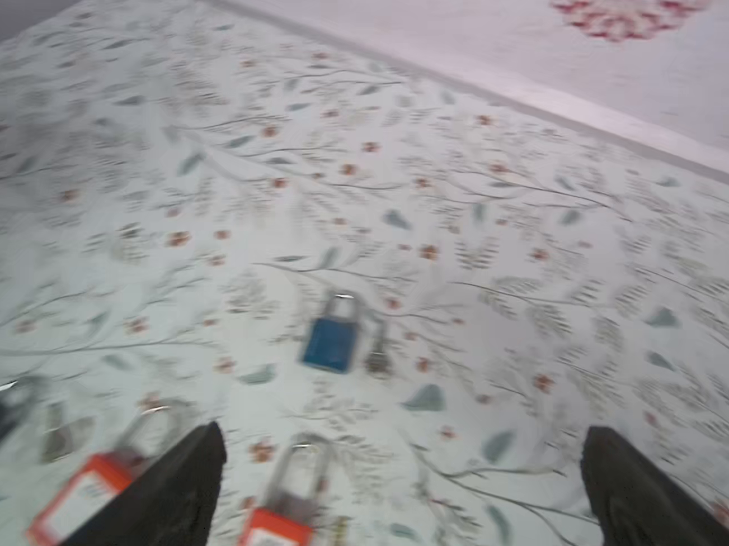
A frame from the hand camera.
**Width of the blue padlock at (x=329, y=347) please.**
about 35 mm

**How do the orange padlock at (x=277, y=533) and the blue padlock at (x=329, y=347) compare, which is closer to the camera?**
the orange padlock

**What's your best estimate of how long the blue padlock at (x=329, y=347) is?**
about 66 mm

